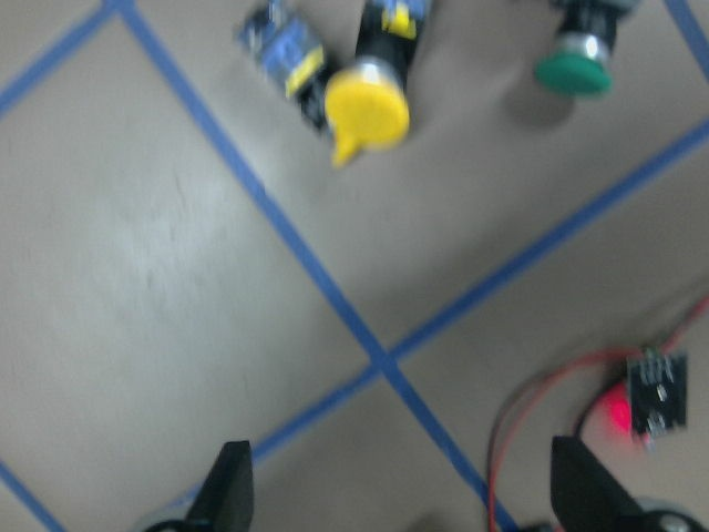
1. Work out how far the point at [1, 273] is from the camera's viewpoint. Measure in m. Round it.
0.30 meters
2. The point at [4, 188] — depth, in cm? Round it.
29 centimeters
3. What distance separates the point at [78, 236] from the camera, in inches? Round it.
12 inches
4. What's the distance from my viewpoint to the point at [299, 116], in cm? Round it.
28 centimeters
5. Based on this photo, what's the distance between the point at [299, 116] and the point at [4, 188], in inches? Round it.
7 inches
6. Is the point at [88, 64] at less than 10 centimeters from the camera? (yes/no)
No
